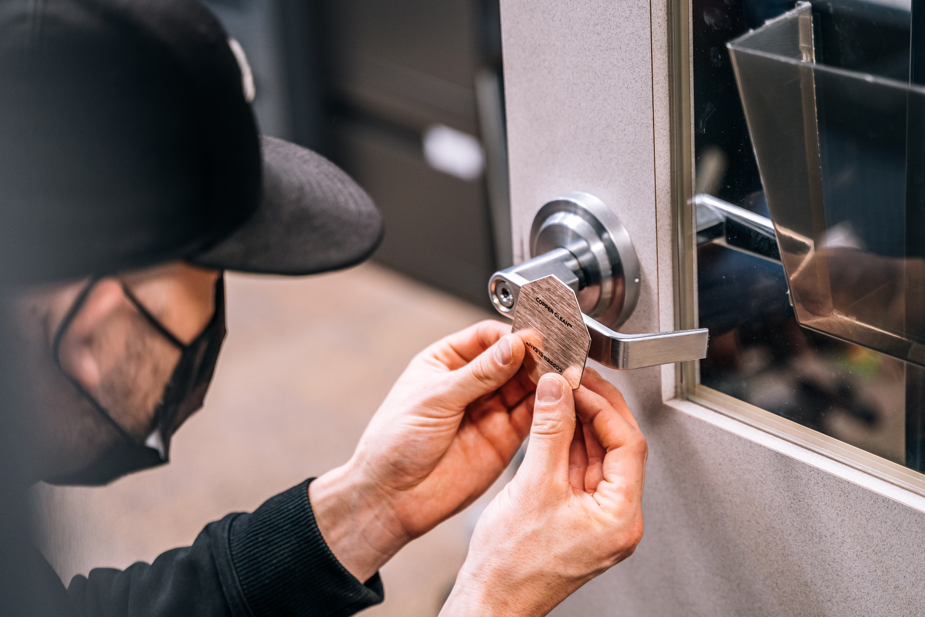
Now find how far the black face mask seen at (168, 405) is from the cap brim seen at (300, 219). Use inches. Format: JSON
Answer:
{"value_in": 6.4}
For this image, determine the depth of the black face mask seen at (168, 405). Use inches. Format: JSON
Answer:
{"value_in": 30.6}
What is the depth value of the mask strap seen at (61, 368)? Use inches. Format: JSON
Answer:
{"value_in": 26.2}
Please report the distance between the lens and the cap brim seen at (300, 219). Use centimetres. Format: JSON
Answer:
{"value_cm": 73.3}
